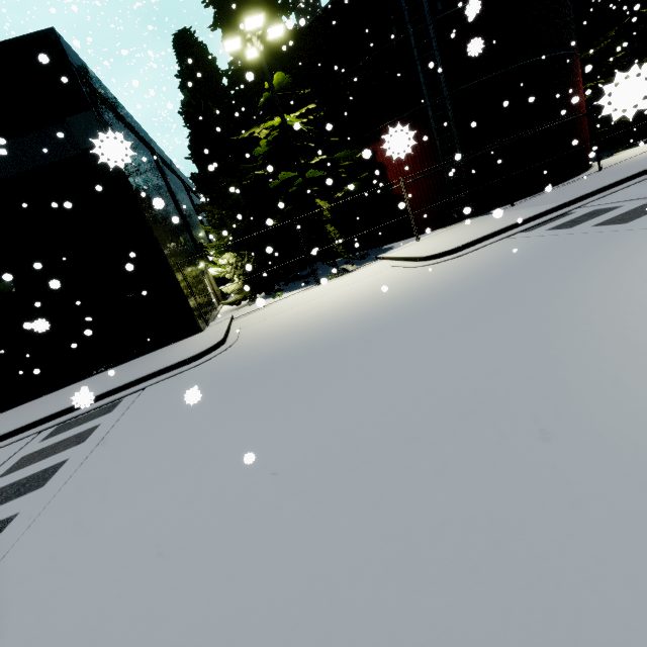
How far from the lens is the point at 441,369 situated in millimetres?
4488

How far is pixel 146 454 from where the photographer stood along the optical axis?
531cm

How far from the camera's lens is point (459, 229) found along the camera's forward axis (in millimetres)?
14008

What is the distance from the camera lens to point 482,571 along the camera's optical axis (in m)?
2.07

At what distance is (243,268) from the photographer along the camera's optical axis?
57.9 feet

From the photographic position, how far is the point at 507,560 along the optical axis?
2.07 metres

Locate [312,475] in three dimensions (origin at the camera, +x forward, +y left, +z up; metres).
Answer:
(3.44, 0.11, -1.62)

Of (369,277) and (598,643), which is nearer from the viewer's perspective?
(598,643)

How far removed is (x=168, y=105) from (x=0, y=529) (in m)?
6.66

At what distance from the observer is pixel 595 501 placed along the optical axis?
7.25 ft

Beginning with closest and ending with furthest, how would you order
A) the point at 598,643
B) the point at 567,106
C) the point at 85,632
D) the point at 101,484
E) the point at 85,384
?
the point at 598,643
the point at 85,632
the point at 101,484
the point at 85,384
the point at 567,106

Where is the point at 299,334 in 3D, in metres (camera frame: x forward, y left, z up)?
(8.76, 0.64, -0.29)

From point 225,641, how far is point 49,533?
355 cm

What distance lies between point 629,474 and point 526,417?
0.88m

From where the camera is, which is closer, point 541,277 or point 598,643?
point 598,643

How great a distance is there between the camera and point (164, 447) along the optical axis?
531 centimetres

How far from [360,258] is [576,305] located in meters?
13.1

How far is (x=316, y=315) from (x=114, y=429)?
581cm

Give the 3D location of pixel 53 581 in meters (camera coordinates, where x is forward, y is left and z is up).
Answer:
(3.36, 2.81, -2.68)

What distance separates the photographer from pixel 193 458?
15.3ft

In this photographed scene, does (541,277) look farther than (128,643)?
Yes

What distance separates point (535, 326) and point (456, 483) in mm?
3058

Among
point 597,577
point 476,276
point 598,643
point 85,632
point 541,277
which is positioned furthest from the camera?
point 476,276
